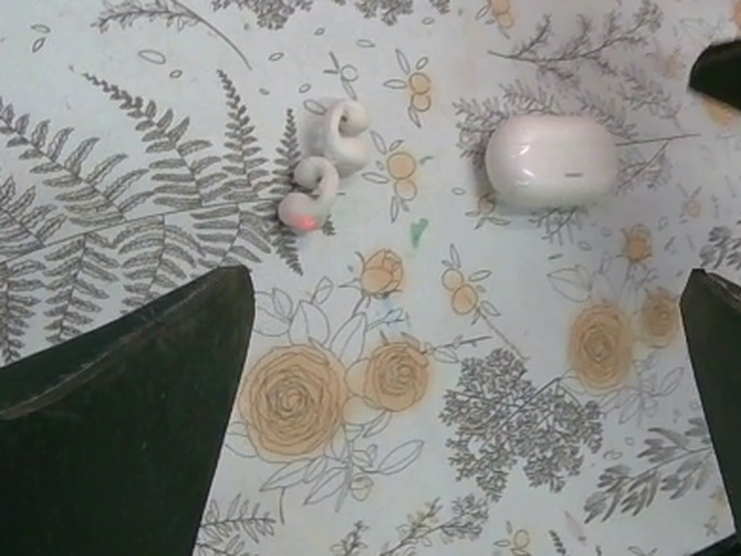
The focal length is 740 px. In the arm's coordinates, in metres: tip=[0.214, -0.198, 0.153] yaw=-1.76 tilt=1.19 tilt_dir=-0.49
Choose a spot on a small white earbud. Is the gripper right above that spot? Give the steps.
Small white earbud: at (303, 210)
Where the gripper would land: (246, 318)
Gap right in the image ≈ 0.011 m
Gap up in the image ≈ 0.037 m
Image right, in the arm's axes = (cos(yaw), sin(yaw)) = (cos(-1.76), sin(-1.76)) = (-0.188, -0.982)
Image up, in the arm's axes = (-sin(yaw), cos(yaw)) = (0.982, -0.188)
Move = gap right * image right + gap up * image up = 0.011 * (-0.188, -0.982) + 0.037 * (0.982, -0.188) = (0.034, -0.018) m
Goal = tip + move = (0.214, -0.198) + (0.034, -0.018) = (0.248, -0.216) m
Distance to move = sqrt(0.034^2 + (-0.018)^2) = 0.038 m
Lined up (within 0.02 m)? 0.038 >= 0.02, so no
